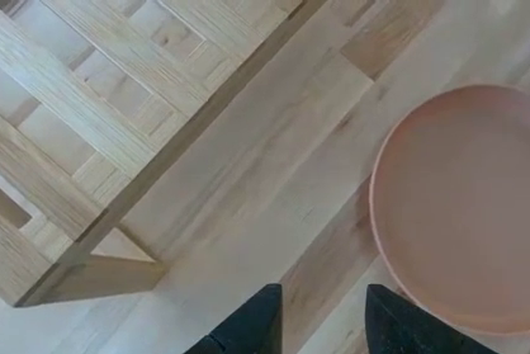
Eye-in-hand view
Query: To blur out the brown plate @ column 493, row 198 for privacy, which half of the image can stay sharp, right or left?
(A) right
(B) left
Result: B
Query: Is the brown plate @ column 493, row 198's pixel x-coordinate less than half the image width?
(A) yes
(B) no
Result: B
